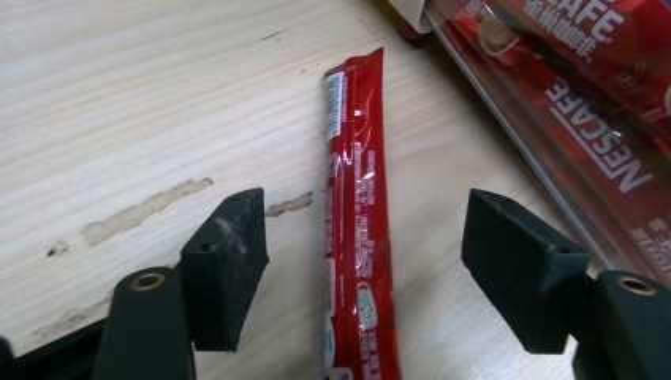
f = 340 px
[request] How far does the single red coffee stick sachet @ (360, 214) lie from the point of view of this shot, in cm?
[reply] 11.2 centimetres
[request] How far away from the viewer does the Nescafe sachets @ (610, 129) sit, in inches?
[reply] 4.0 inches
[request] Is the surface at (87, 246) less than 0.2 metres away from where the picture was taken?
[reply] yes
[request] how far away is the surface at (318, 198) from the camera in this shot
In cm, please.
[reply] 12.6 centimetres
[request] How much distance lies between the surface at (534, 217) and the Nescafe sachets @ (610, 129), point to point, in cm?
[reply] 4.8 centimetres
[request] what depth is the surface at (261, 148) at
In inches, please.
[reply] 5.3 inches
